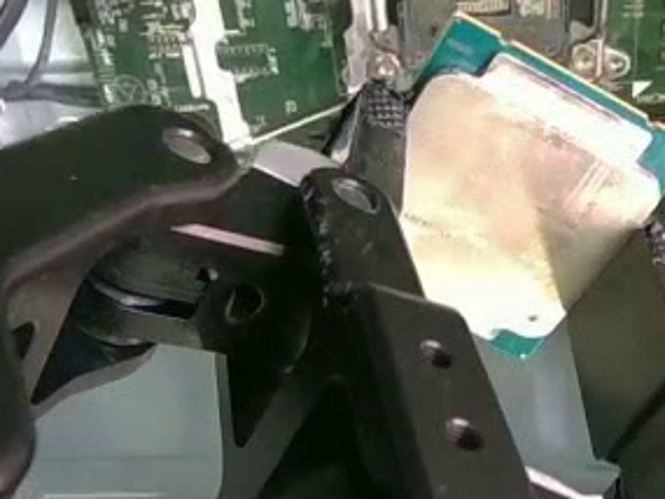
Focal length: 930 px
Which one is farther, camera-wise: the surface at column 386, row 17 or the chip seen at column 509, row 166?
The surface at column 386, row 17.

From where this photo was taken, how far away is the cpu cover seen at column 257, row 33? Report lengths in centimeters. No need to be exact.
33 cm.

What's the depth of the surface at column 129, row 355 in this frame? Report lengths in centimeters. No need to be exact.
10 cm.

How much is the distance from the cpu cover seen at column 257, row 33 to the chip seen at column 509, row 166? Report lengths in centimeters. No need to be exact.
21 cm.

Give me the depth of the surface at column 610, row 155. Report lengths in centimeters. No need to be exact.
14 cm.

The surface at column 334, row 451: more than 10 cm from the lens or not? (Y/N)
N.

